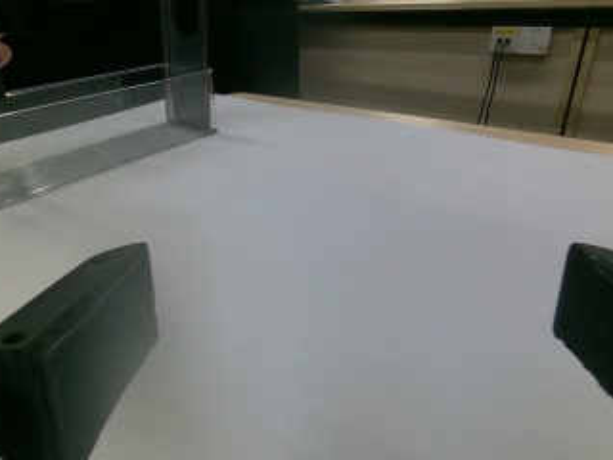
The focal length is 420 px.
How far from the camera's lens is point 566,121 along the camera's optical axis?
1335 mm

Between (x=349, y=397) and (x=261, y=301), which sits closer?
(x=349, y=397)

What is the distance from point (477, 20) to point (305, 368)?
1150 millimetres

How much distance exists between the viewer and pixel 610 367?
0.079 meters

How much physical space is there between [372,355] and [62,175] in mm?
333

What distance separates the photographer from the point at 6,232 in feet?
1.041

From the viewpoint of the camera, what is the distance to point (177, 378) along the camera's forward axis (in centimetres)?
18.8

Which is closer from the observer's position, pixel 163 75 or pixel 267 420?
pixel 267 420

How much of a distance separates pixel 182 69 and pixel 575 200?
16.50 inches

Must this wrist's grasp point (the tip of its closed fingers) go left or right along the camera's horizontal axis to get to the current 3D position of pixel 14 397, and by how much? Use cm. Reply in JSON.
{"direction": "left", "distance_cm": 4.9}

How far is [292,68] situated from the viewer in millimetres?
1617

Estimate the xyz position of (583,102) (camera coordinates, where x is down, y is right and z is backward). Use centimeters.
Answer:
(-40.5, 88.1, -129.6)

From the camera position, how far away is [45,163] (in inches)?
14.38

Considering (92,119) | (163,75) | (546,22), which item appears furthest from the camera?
(546,22)

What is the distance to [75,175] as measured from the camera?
0.390 metres

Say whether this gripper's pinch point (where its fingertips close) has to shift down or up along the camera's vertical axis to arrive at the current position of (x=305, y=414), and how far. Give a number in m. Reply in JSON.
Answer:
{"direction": "down", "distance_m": 0.067}

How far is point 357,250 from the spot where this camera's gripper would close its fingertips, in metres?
0.157

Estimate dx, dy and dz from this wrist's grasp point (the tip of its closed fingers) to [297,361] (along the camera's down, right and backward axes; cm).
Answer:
(5.2, -1.5, -8.1)

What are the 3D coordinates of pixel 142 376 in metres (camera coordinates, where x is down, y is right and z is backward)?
(0.067, -0.075, -0.191)

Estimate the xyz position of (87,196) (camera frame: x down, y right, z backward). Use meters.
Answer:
(-0.029, -0.193, -0.368)

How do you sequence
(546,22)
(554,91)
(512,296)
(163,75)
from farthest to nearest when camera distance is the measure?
(554,91)
(546,22)
(163,75)
(512,296)

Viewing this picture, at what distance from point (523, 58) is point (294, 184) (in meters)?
1.301

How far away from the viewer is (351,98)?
1.754m

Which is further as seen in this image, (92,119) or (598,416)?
(92,119)

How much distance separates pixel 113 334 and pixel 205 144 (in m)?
0.421

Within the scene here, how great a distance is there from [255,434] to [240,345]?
48 mm

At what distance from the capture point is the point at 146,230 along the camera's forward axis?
307mm
